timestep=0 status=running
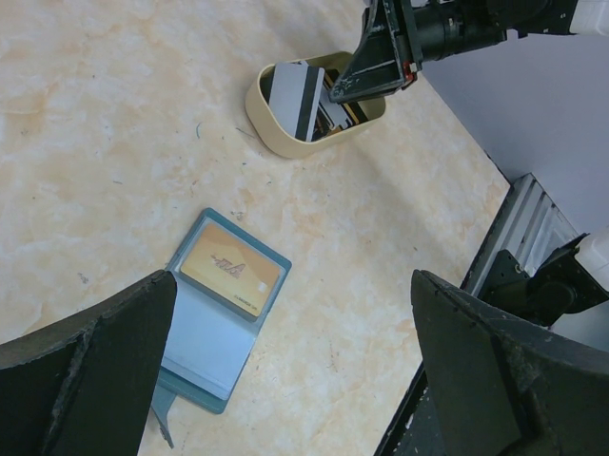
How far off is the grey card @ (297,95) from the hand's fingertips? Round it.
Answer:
Close to 35 centimetres.
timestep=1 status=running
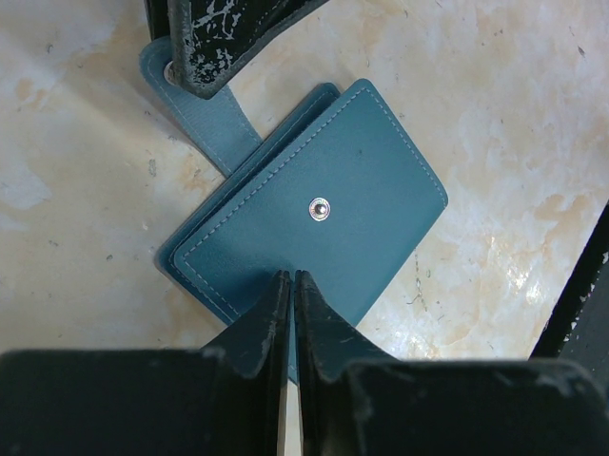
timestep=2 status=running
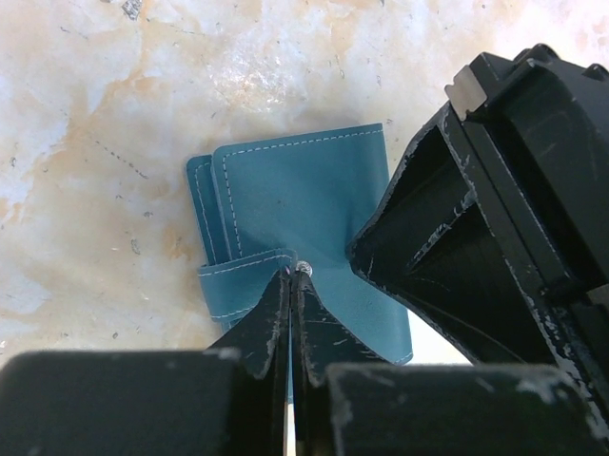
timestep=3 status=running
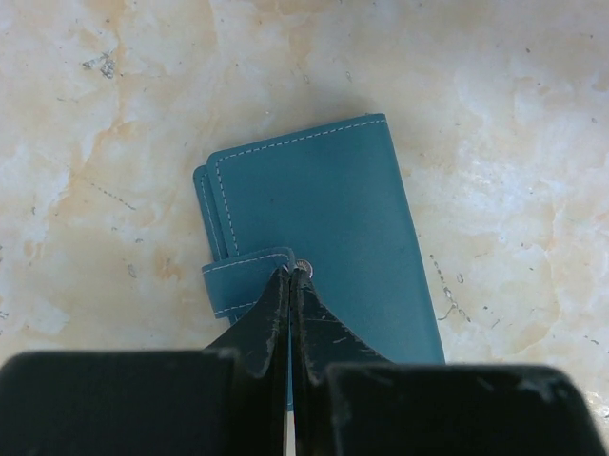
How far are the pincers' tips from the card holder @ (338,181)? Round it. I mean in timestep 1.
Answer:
Estimated at 4 centimetres.
